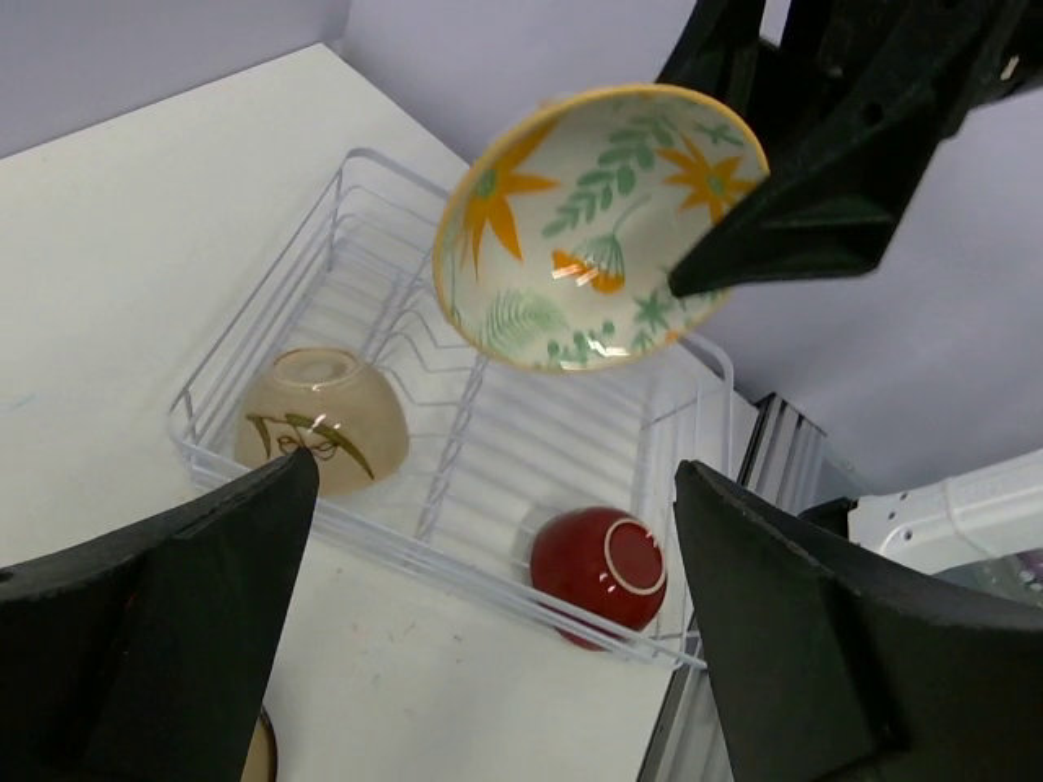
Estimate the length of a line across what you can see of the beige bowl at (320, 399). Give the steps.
Physical size ≈ 10.8 cm
Opposite edges: (249, 390), (407, 450)
Size in pixels = √((407 - 249)² + (450 - 390)²) = 169 px
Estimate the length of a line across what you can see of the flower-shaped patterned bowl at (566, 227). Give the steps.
Physical size ≈ 10.9 cm
Opposite edges: (544, 370), (642, 85)
Size in pixels = √((642 - 544)² + (370 - 85)²) = 301 px
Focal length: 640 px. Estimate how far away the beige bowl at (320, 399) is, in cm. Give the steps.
Distance from the camera = focal length · physical size / size in pixels = 640 · 10.8 / 169 = 40.9 cm
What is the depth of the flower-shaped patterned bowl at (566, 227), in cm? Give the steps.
Distance from the camera = focal length · physical size / size in pixels = 640 · 10.9 / 301 = 23.2 cm
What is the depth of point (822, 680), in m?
0.077
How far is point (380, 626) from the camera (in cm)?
46.2
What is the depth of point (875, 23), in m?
0.208
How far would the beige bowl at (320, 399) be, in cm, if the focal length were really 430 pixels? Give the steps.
Distance from the camera = focal length · physical size / size in pixels = 430 · 10.8 / 169 = 27.5 cm
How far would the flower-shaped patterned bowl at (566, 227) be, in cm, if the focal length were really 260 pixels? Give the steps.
Distance from the camera = focal length · physical size / size in pixels = 260 · 10.9 / 301 = 9.4 cm
